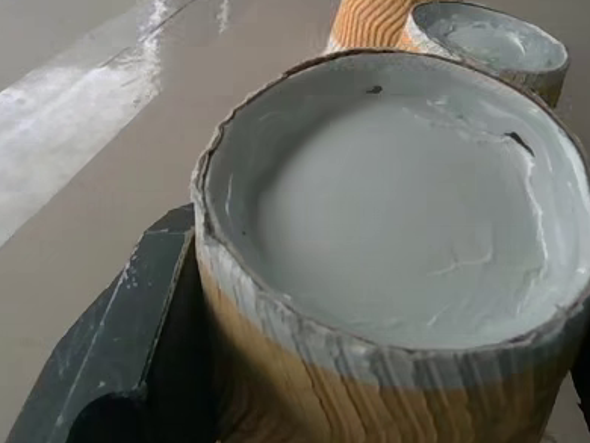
pixel <115, 15> distance to camera	333 mm
camera range to pixel <536, 309>	66 mm
pixel <350, 275> range from camera	70 mm
line length pixel <115, 15> to pixel <282, 94>	284 mm
pixel <409, 291> compared to pixel <50, 15>, nearer	pixel <409, 291>
pixel <357, 141> camera depth	84 mm
